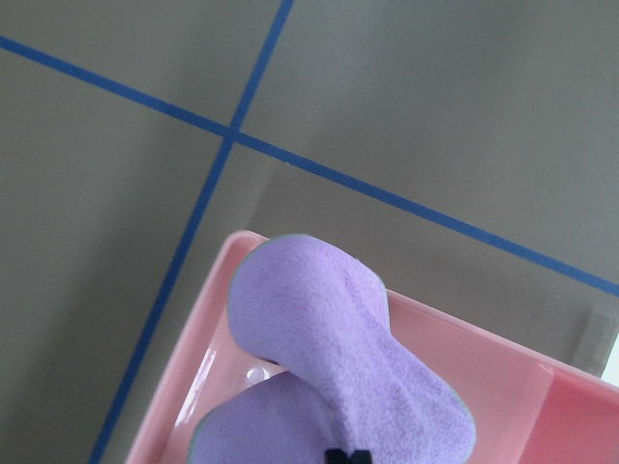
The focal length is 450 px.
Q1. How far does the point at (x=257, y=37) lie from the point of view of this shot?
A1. 40.2 cm.

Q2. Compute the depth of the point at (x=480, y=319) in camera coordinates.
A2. 40.9 cm.

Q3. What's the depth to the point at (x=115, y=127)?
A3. 39.7 cm.

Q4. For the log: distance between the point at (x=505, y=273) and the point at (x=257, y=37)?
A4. 31.1 cm.

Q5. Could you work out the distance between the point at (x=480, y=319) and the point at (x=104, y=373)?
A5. 34.1 cm.

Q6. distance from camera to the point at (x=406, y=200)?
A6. 40.6 cm.

